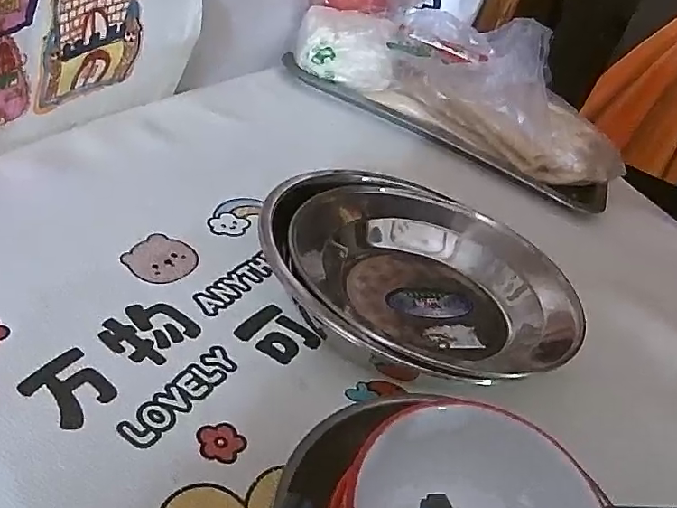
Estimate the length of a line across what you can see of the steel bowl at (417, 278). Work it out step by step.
Real size ≈ 15.5 cm
Edge pixels: (285, 234), (583, 336)
Apparent size = sqrt((583 - 285)^2 + (336 - 234)^2) = 315 px
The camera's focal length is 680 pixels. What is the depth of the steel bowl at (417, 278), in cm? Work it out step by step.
Distance from the camera = focal length * real size / apparent size = 680 * 15.5 / 315 = 33.5 cm
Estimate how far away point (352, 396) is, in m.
0.29
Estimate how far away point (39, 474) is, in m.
0.21
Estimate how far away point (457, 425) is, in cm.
19.9
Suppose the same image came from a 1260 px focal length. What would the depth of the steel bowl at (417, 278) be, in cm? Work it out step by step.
Distance from the camera = focal length * real size / apparent size = 1260 * 15.5 / 315 = 62.0 cm
